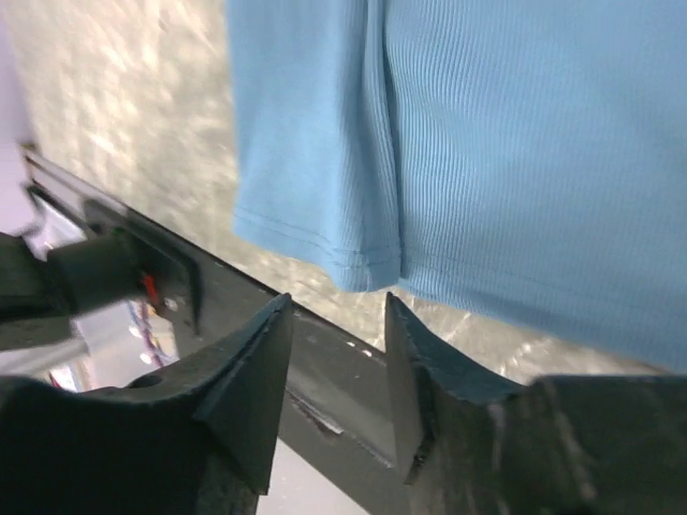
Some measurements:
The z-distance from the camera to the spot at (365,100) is 17.3 centimeters.
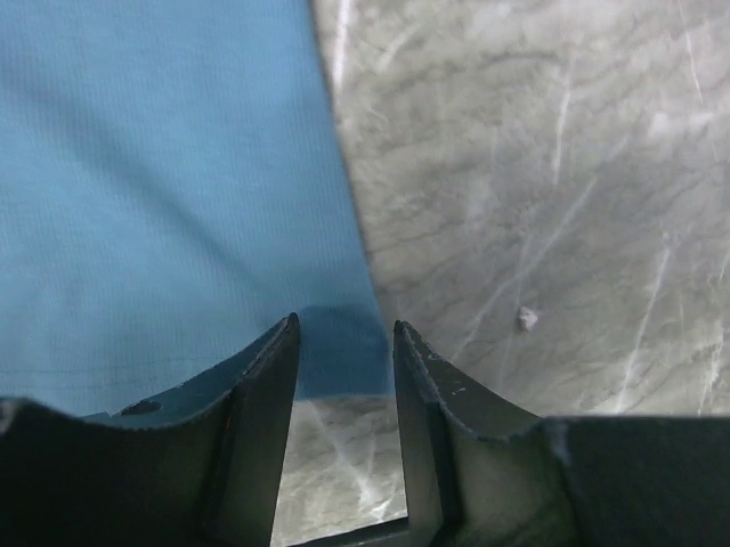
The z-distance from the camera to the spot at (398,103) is 14.4 centimeters.
